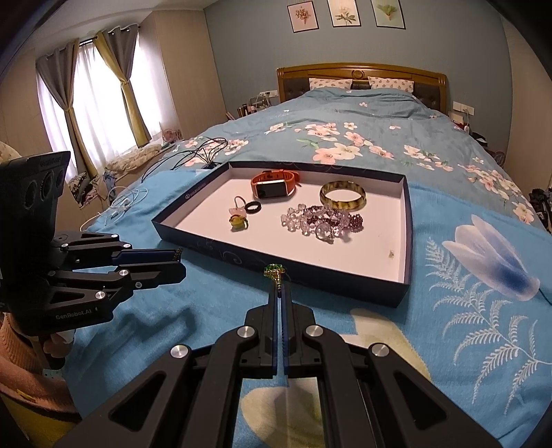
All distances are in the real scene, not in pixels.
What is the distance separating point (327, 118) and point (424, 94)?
4.644ft

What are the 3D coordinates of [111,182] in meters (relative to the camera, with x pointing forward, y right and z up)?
(1.564, -1.628, 0.559)

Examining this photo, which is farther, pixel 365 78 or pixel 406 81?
pixel 365 78

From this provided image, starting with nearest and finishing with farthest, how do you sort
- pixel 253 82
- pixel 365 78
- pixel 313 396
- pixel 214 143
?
1. pixel 313 396
2. pixel 214 143
3. pixel 365 78
4. pixel 253 82

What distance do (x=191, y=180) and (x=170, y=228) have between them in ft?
0.632

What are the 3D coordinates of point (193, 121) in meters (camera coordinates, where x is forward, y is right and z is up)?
(2.190, -1.039, 1.455)

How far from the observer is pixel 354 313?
0.151m

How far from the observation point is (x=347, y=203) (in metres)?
0.244

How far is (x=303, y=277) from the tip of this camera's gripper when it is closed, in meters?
0.046

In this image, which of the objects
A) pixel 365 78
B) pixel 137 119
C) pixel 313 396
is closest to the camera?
pixel 313 396

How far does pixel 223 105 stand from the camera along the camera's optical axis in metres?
2.486

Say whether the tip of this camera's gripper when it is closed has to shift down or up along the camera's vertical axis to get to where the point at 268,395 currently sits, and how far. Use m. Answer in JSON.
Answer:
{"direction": "down", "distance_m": 0.070}

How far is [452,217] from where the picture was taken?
0.204m

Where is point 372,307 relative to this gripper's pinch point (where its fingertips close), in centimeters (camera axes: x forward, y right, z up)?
(2.1, 7.5, -1.9)

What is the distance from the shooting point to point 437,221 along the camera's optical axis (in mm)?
205

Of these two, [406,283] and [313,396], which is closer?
[313,396]

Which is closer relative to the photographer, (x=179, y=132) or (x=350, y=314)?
(x=350, y=314)

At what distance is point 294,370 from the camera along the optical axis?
0.067 m

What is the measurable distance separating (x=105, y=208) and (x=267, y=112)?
5.667 ft

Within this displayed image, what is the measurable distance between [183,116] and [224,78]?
834mm

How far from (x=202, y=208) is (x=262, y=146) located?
39.8 centimetres

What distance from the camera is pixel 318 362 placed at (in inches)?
2.63

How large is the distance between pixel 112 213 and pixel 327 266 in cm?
46.5

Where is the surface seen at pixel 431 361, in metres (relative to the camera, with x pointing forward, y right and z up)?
(0.104, 0.111, -0.089)

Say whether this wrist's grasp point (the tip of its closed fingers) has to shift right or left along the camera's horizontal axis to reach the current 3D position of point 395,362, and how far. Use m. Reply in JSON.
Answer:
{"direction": "right", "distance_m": 0.040}

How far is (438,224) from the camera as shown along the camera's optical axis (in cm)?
20.2

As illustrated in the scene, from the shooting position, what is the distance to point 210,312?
17.3 centimetres
